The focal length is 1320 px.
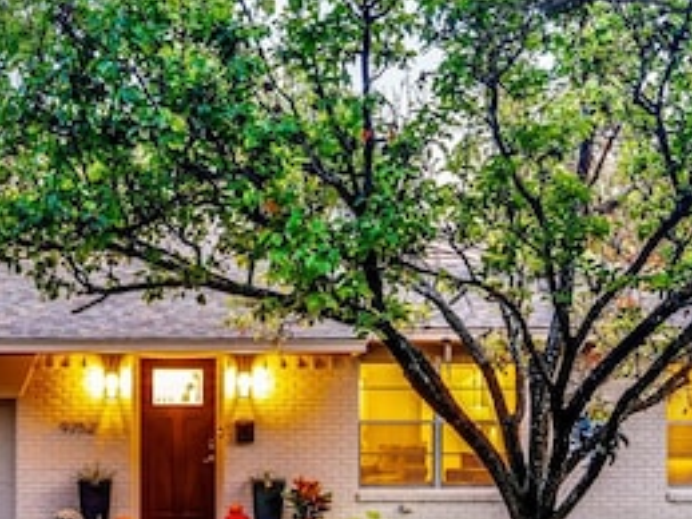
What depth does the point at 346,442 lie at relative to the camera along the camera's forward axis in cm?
1474

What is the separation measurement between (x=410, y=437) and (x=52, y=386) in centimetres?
410

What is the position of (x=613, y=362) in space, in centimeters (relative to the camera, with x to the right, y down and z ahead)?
(184, 72, 942)

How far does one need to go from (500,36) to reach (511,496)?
3.33 meters

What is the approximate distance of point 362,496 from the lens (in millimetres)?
14756

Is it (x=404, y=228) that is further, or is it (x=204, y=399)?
(x=204, y=399)

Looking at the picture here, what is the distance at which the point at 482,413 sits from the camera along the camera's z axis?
50.3 ft

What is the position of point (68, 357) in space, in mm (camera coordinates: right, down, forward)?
(-3053, 1071, 14286)

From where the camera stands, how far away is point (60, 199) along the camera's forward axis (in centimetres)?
796

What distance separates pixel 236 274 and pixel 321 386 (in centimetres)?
191

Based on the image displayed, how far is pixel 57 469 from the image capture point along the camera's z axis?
14.2 metres

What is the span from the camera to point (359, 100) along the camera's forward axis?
8.40 meters

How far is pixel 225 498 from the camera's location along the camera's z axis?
570 inches

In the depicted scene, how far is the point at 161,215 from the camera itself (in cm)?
852

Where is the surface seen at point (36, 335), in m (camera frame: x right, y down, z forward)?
(-3.19, 0.78, 13.34)

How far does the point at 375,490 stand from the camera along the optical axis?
14839 millimetres

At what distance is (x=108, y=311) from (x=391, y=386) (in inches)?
132

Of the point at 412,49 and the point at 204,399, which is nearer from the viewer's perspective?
the point at 412,49

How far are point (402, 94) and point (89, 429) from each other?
20.6 ft

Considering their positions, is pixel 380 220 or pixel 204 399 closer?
pixel 380 220

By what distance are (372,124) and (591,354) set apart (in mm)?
6606
